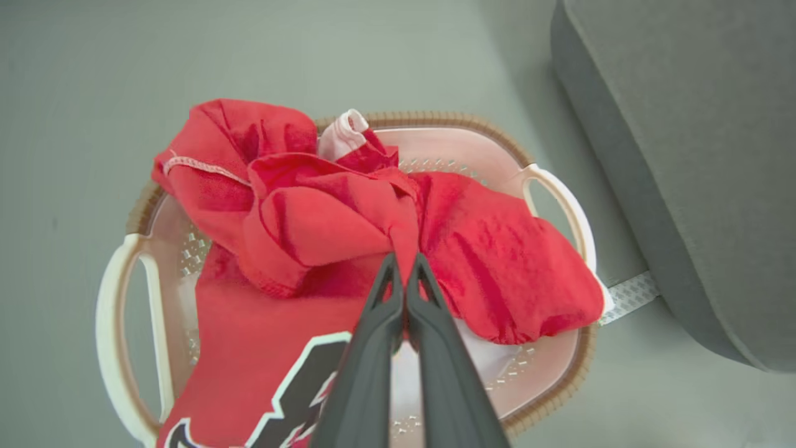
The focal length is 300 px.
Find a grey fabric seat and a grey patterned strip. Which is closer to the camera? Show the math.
Grey fabric seat: at (684, 137), depth ≈ 29.8 cm
Grey patterned strip: at (630, 291), depth ≈ 42.9 cm
Compare the depths: 29.8 < 42.9
Closer to the camera: grey fabric seat
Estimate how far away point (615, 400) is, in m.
0.390
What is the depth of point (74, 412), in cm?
25.4
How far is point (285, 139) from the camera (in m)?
0.197
